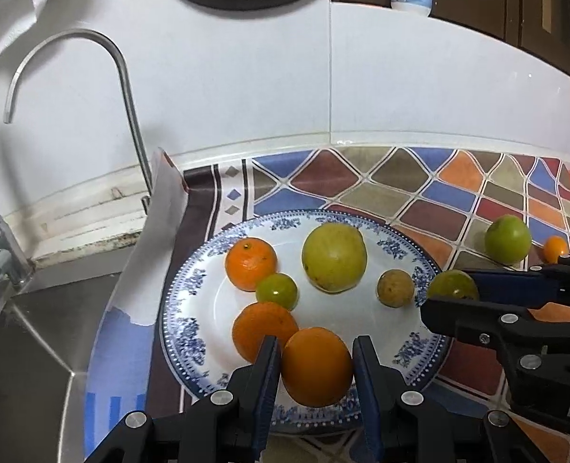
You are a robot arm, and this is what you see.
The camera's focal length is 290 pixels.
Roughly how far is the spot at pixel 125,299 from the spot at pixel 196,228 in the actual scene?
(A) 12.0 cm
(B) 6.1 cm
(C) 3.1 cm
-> (A)
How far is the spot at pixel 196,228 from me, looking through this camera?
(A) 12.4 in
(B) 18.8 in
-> (A)
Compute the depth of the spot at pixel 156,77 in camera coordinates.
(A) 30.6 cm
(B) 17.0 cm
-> (A)
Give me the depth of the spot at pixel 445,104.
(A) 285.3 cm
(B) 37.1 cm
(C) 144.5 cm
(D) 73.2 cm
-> (B)
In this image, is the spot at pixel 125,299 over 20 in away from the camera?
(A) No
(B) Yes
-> (A)
